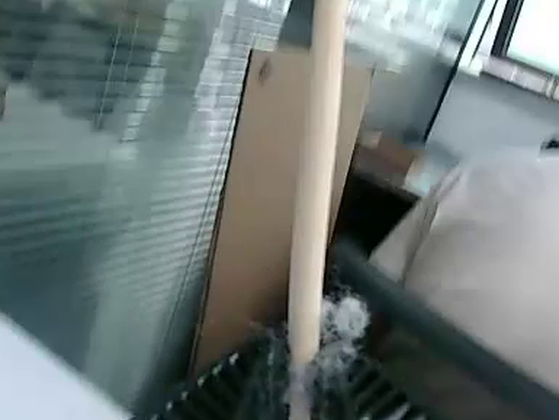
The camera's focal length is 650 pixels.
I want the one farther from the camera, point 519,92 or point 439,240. Point 519,92.
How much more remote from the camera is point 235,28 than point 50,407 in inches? 25.2 inches.
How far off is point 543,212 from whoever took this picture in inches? 28.0 inches.
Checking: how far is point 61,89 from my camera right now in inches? 38.9 inches.
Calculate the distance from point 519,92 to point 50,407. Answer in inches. 82.6 inches.
